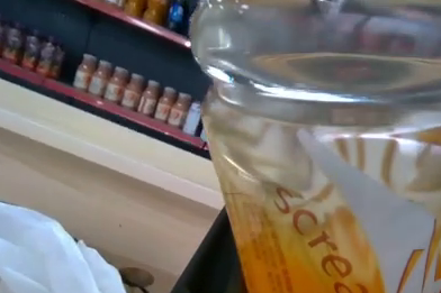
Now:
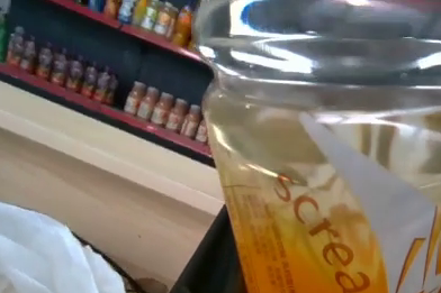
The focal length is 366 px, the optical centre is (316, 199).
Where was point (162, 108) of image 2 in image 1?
[116, 83]
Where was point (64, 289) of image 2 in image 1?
[61, 285]
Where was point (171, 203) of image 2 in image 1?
[154, 191]
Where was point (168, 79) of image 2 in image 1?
[119, 50]
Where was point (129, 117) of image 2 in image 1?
[78, 92]
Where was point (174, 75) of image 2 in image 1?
[126, 47]
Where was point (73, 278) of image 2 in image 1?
[70, 274]
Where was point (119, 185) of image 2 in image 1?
[97, 174]
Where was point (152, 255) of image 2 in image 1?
[135, 244]
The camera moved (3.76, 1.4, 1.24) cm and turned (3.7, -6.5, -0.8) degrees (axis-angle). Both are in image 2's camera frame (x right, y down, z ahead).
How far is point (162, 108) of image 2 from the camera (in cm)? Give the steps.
Match in image 1: (116, 83)
Lens distortion: small
With the camera's turn undone = (116, 83) rotated by (-3.7, 6.5, 0.8) degrees = (171, 112)
Disparity in x = 171 - 162 = 9 px, too small to triangulate
Estimated depth ~ 176.1 cm
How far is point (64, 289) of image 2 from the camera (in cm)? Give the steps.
Match in image 1: (61, 285)
Lens distortion: small
With the camera's turn undone = (61, 285) rotated by (-3.7, 6.5, 0.8) degrees = (114, 300)
Disparity in x = 114 - 64 = 50 px
Pixels from centre = 114 - 316 = -202 px
Depth = (focal length * move right - pixels from centre * move ahead) / disparity = (366 * 3.76 - (-202) * 1.24) / 50 = (1376.16 - (-250.48)) / 50 = 1626.64 / 50 = 32.5 cm
